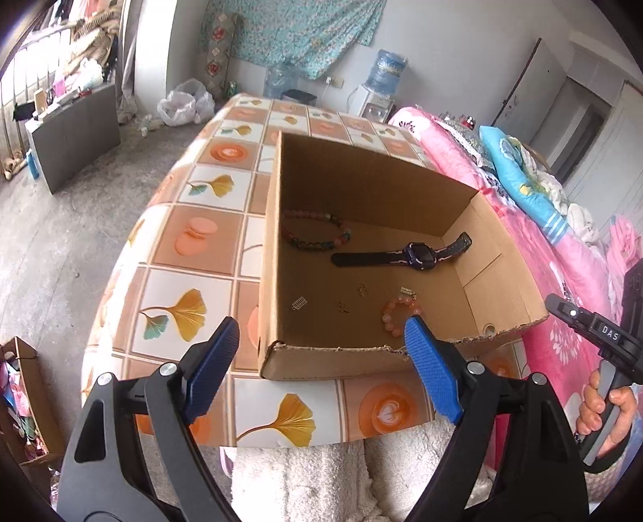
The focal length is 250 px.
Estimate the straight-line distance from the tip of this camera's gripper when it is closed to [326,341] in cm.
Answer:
11.2

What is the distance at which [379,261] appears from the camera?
12.26 inches

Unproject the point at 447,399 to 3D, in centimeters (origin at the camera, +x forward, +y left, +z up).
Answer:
(6.3, -4.1, -4.7)

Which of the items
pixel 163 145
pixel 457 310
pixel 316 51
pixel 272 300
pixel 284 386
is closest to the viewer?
pixel 272 300

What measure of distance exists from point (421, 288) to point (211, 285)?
25.7 centimetres

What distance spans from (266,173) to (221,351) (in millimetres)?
329

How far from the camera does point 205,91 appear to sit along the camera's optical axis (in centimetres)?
131.2

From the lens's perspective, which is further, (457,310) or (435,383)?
(457,310)

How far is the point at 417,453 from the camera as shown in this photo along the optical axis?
0.21m

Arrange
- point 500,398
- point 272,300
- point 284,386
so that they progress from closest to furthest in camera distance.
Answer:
point 500,398 → point 272,300 → point 284,386

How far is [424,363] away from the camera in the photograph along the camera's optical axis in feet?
0.28

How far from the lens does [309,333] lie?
0.760 feet

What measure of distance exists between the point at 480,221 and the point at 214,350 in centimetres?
37.0

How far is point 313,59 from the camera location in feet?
5.05

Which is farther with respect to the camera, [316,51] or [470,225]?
[316,51]

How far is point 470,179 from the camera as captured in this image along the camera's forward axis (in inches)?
22.43

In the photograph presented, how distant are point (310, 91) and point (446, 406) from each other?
87.77 inches

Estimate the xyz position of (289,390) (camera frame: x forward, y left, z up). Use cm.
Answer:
(19.3, 3.0, -11.8)

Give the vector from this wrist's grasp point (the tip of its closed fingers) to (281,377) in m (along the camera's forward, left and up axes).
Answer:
(0.047, 0.033, -0.062)

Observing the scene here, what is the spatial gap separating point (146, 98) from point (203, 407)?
6.350 ft

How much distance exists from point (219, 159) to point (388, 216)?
0.929ft

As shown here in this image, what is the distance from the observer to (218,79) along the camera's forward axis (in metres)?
1.42

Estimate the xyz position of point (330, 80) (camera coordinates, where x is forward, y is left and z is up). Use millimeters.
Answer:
(1716, -62, 1486)

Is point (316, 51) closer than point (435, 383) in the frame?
No

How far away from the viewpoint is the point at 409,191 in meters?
0.32

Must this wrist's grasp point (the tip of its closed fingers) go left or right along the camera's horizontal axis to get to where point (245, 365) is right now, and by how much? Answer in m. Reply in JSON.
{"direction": "left", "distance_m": 0.068}

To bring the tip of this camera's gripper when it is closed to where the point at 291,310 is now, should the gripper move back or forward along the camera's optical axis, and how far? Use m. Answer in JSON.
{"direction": "forward", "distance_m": 0.110}
